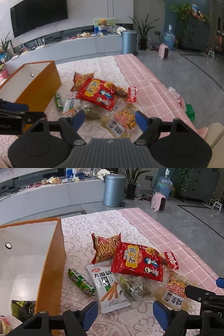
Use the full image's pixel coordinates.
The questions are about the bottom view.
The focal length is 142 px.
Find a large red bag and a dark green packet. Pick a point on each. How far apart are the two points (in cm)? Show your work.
Large red bag: pixel (138, 262), depth ≈ 33.5 cm
Dark green packet: pixel (20, 306), depth ≈ 19.6 cm
Offset across the image ≈ 23.4 cm
Depth offset = 33.5 − 19.6 = 13.9 cm
Total distance = √(offset across the image² + depth offset²) = √(23.4² + 13.9²) = 27.2 cm
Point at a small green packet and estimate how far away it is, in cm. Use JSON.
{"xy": [81, 283], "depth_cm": 29.8}
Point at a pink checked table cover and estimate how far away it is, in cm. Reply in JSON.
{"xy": [164, 233], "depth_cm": 54.2}
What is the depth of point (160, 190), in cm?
211.4
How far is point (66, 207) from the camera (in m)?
1.493
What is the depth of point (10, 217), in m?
1.154
